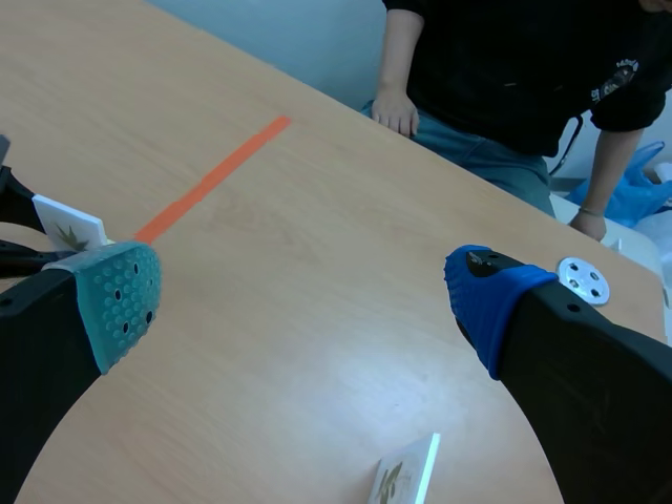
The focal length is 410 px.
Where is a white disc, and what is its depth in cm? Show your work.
Location: (578, 273)
Opposite edges: (560, 261), (608, 298)
Span in pixels = √((608 - 560)² + (298 - 261)²) = 61 px
Real span ≈ 7.9 cm
Distance from the camera = focal length × real span / span in pixels = 410 × 7.9 / 61 = 53.1 cm
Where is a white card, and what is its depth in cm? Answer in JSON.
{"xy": [404, 471], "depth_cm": 28.3}
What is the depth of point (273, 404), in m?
0.359
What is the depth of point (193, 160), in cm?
50.9
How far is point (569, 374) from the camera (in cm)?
7.6
